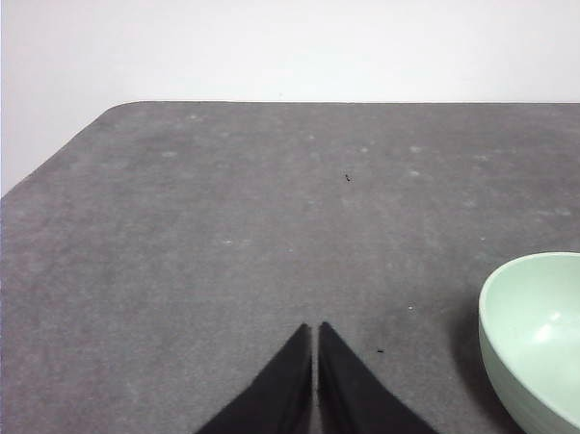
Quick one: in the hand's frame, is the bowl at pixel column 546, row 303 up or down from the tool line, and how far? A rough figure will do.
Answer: down: 0.07 meters
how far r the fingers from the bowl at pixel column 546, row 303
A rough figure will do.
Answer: 0.21 meters
